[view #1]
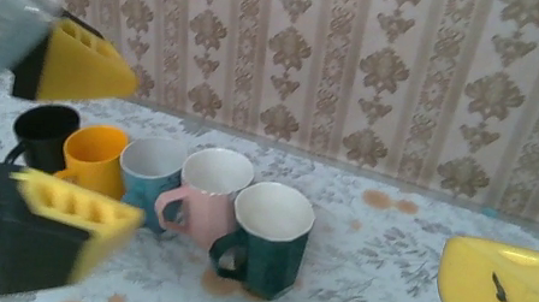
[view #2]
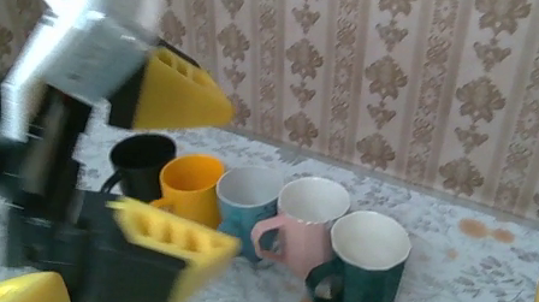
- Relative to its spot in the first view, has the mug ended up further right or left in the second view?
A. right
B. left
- A
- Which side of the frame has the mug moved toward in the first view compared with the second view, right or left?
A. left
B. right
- A
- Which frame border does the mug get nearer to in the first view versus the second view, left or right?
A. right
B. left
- B
